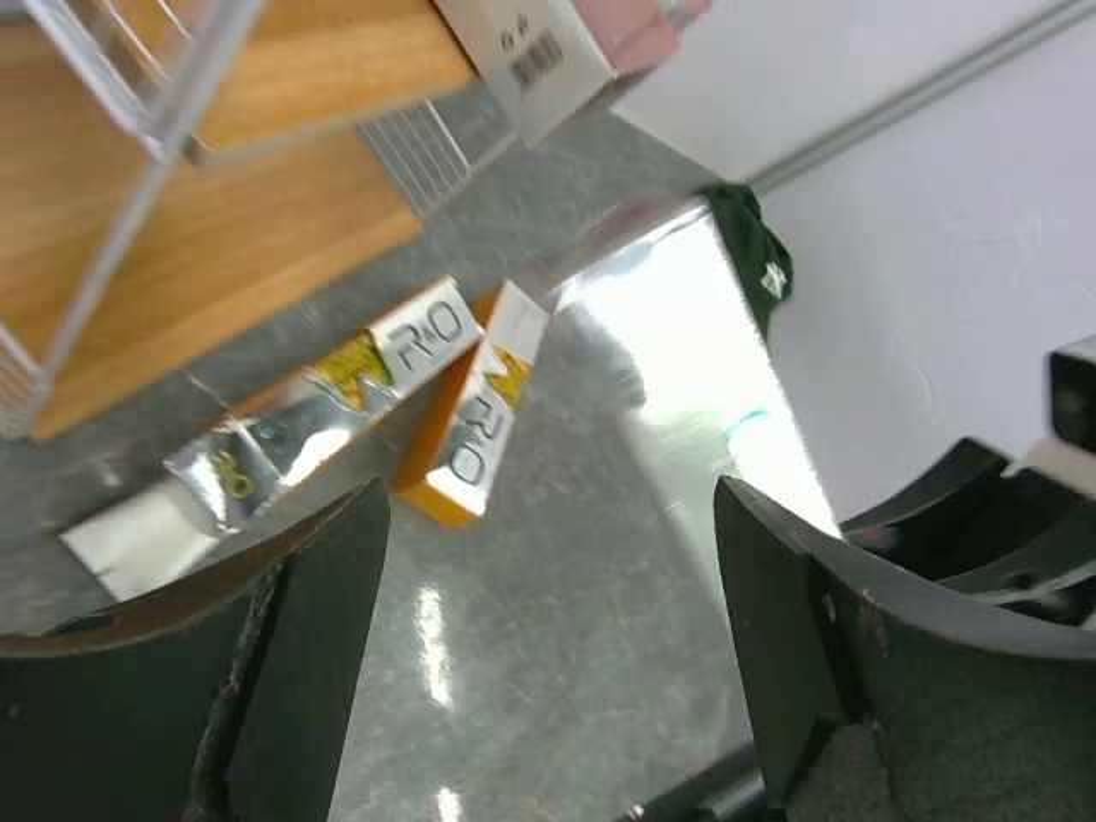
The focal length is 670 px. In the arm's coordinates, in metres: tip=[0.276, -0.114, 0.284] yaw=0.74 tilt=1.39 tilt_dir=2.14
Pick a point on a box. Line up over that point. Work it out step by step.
Box: at (454, 454)
Spot straight below the gripper: (179, 624)
Gap right in the image ≈ 0.130 m
Gap up in the image ≈ 0.116 m
Image right, in the arm's axes = (cos(yaw), sin(yaw)) = (cos(0.74), sin(0.74)) = (0.738, 0.674)
Image up, in the arm's axes = (-sin(yaw), cos(yaw)) = (-0.674, 0.738)
Move = gap right × image right + gap up × image up = 0.130 × (0.738, 0.674) + 0.116 × (-0.674, 0.738) = (0.018, 0.173) m
New position = tip + move = (0.276, -0.114) + (0.018, 0.173) = (0.294, 0.059) m
Distance to move = √(0.018² + 0.173²) = 0.174 m
Lined up before moving (within 0.02 m)? 0.174 ≥ 0.02, so no
